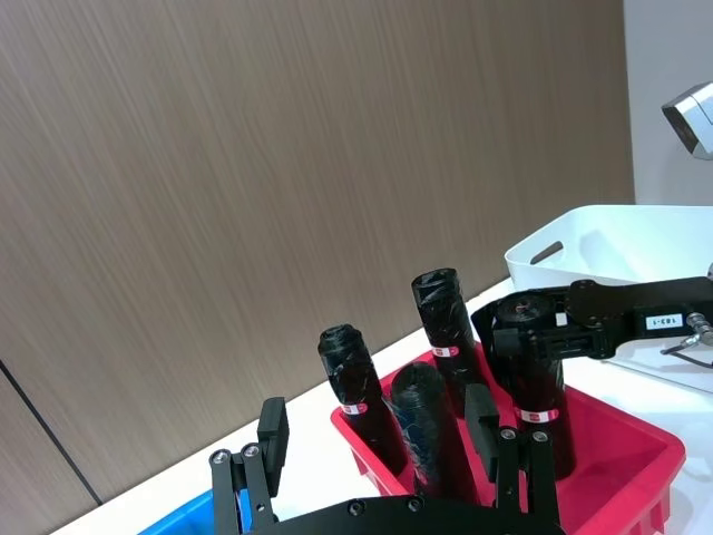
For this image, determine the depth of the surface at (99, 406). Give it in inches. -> 19.8
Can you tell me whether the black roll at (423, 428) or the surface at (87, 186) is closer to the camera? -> black roll at (423, 428)
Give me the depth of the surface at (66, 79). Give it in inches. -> 17.1
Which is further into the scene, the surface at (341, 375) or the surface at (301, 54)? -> surface at (301, 54)
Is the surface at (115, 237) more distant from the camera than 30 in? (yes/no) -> no
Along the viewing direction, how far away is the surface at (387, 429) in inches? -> 16.5
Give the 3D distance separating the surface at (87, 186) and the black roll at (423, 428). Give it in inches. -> 16.4
